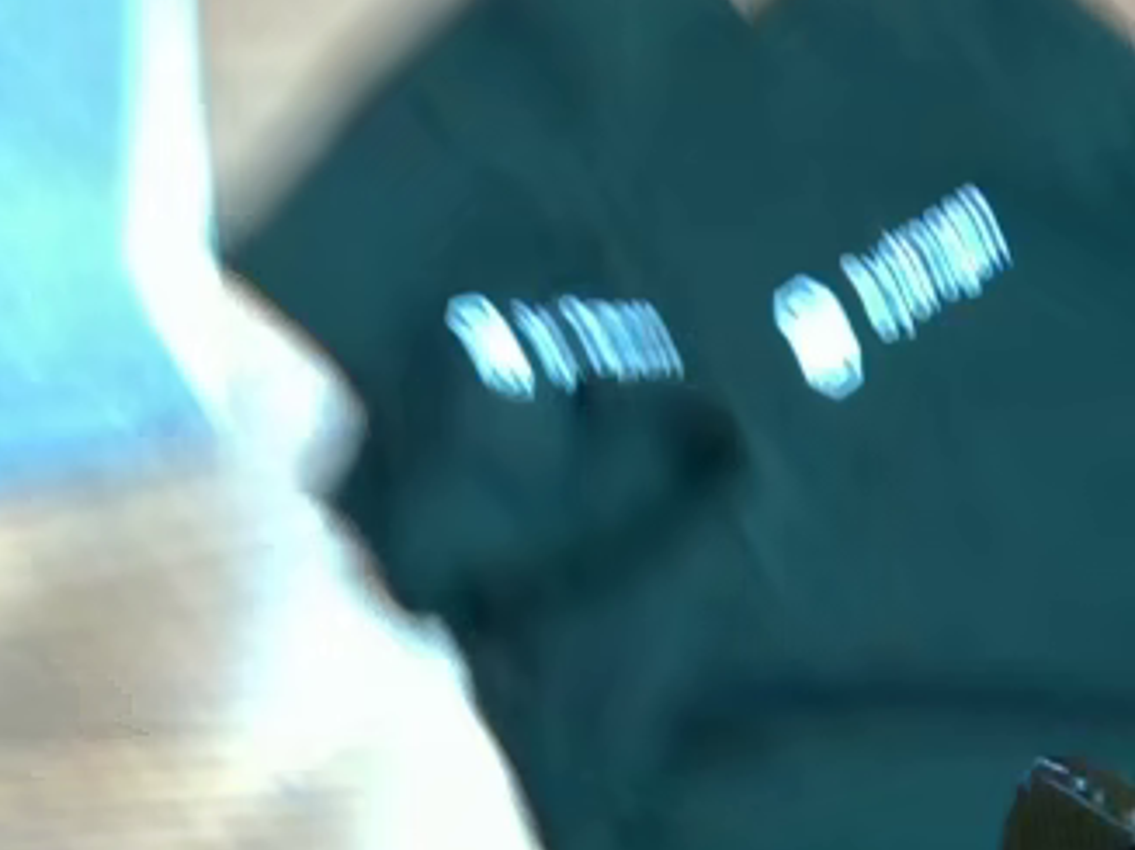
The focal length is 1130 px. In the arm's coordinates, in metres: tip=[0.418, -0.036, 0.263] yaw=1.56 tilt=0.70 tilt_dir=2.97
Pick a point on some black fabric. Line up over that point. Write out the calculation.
Black fabric: at (1126, 546)
Where the gripper would land: (361, 701)
Gap right in the image ≈ 0.267 m
Gap up in the image ≈ 0.053 m
Image right, in the arm's axes = (cos(yaw), sin(yaw)) = (cos(1.56), sin(1.56)) = (0.011, 1.000)
Image up, in the arm's axes = (-sin(yaw), cos(yaw)) = (-1.000, 0.011)
Move = gap right × image right + gap up × image up = 0.267 × (0.011, 1.000) + 0.053 × (-1.000, 0.011) = (-0.050, 0.268) m
Target = tip + move = (0.418, -0.036) + (-0.050, 0.268) = (0.368, 0.232) m
Length of the move = √((-0.050)² + 0.268²) = 0.273 m
Lined up before the move (within 0.02 m)? 0.273 ≥ 0.02, so no
